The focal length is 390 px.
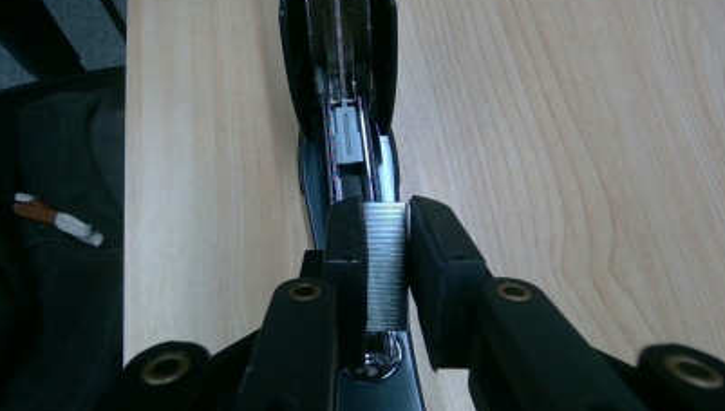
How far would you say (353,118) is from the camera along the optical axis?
0.595 ft

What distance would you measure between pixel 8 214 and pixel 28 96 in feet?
0.681

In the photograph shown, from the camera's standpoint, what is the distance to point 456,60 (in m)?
0.241

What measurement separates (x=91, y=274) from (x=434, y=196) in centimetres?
25.2

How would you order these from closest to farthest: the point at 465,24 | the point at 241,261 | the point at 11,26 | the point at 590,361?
the point at 590,361
the point at 241,261
the point at 465,24
the point at 11,26

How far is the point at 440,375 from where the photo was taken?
0.188m

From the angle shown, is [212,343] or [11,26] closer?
[212,343]

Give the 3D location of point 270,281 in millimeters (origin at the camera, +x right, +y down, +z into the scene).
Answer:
(-47, 39, 200)

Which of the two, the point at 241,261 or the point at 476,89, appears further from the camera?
the point at 476,89

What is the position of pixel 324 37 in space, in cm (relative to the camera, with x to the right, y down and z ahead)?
(-1.8, -7.7, 18.0)

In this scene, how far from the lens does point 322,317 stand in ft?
0.209

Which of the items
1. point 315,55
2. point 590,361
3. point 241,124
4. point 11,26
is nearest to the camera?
point 590,361

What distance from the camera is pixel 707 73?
23.9 centimetres

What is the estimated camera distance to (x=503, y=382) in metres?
0.064

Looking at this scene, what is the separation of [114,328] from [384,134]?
234 mm

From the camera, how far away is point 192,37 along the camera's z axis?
24.3 cm

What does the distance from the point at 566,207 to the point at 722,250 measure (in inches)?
3.15

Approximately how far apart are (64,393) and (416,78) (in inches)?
11.79

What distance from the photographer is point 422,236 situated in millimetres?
90

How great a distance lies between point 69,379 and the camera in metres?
0.250

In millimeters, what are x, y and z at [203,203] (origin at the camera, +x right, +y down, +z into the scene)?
(-87, -1, 212)

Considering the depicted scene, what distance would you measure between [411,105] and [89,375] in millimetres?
272
